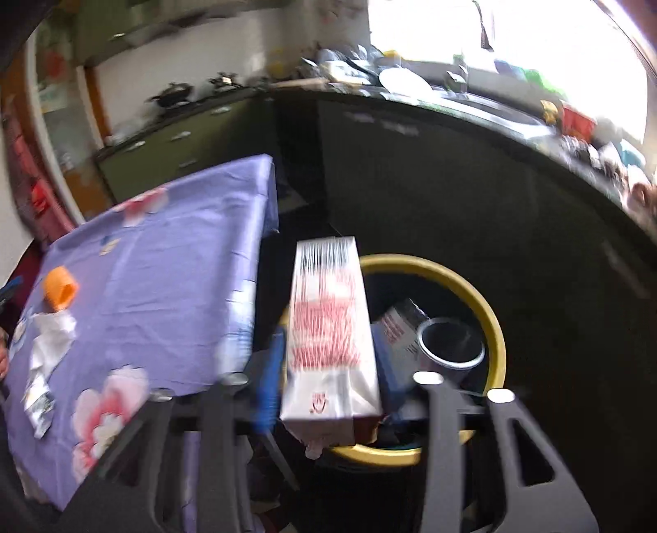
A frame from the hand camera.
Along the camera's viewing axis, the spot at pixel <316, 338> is 0.09 m out.
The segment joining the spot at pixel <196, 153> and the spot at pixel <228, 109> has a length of 0.39 m.
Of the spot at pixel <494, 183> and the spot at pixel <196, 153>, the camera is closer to the spot at pixel <494, 183>.
